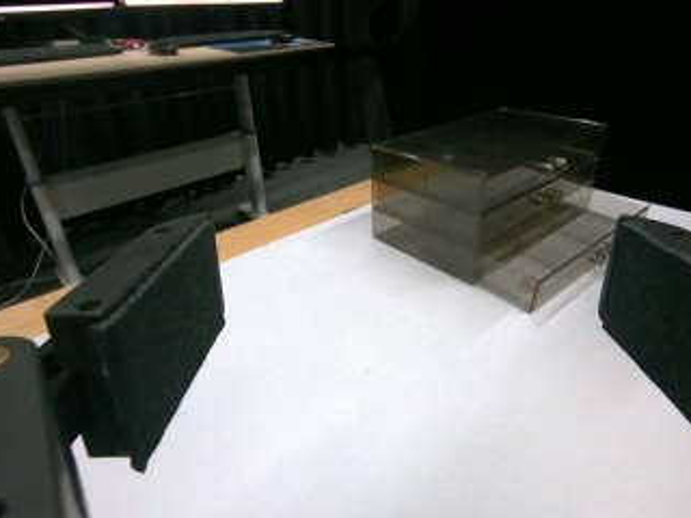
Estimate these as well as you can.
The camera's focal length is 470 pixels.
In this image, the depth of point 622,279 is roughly 9 centimetres.
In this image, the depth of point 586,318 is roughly 37 centimetres.
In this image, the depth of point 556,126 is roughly 52 centimetres.
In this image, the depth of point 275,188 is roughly 241 centimetres.
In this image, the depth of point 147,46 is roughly 146 centimetres.
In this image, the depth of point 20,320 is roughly 42 centimetres.
